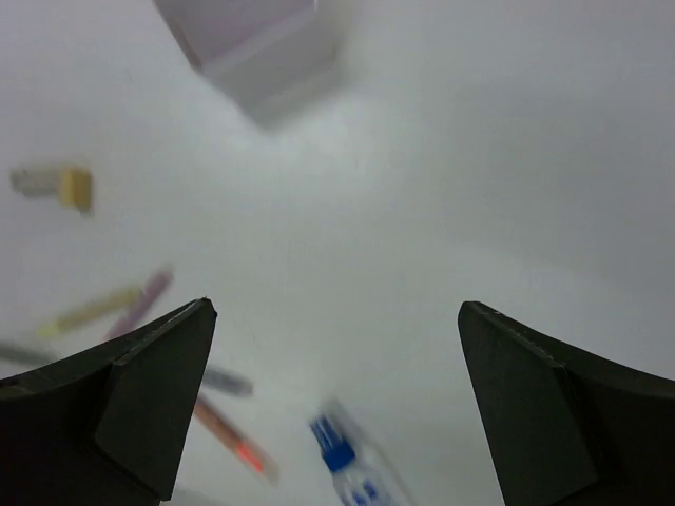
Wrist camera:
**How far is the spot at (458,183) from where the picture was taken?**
The range from the camera to the spot at (458,183) is 31.3 centimeters.

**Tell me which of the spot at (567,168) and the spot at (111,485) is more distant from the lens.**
Between the spot at (567,168) and the spot at (111,485), the object deeper in the scene is the spot at (567,168).

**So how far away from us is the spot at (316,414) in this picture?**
From the viewpoint of this photo, the spot at (316,414) is 32.8 centimeters away.

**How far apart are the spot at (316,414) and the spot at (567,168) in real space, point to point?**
The actual distance between the spot at (316,414) and the spot at (567,168) is close to 26.6 centimeters.

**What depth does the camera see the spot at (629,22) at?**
Relative to the camera, the spot at (629,22) sits at a depth of 29.5 centimeters.

